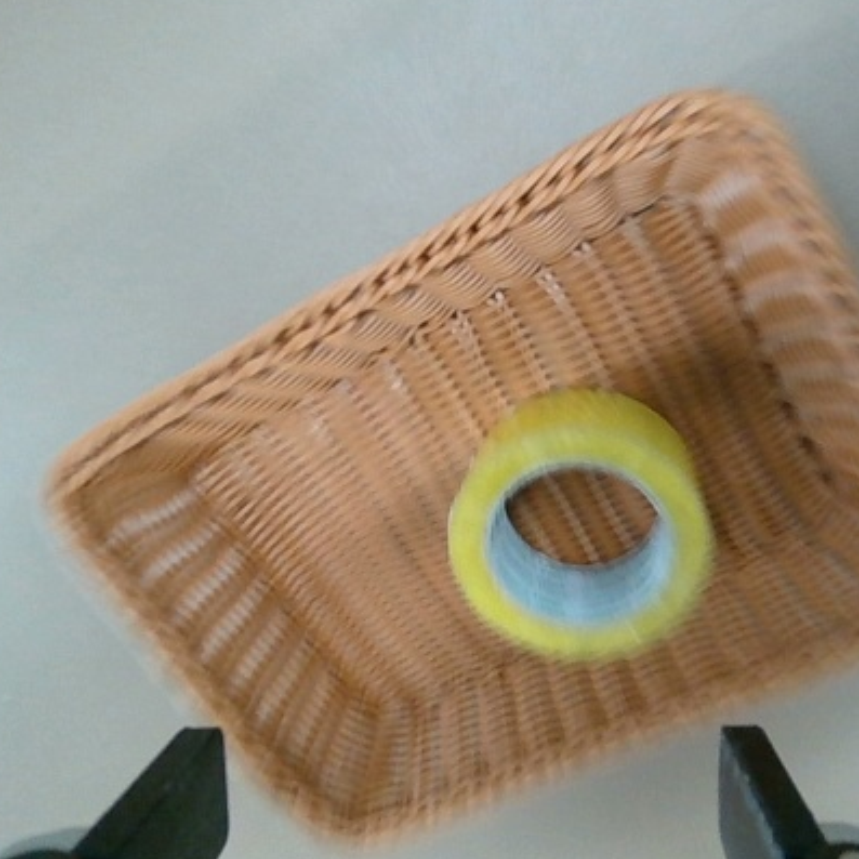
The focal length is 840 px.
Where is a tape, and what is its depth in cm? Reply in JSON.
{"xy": [557, 609], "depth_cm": 38.0}
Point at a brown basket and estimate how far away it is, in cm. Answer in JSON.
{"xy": [258, 507], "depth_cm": 41.7}
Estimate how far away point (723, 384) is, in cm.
38.1
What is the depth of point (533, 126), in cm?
35.2
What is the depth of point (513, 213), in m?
0.31
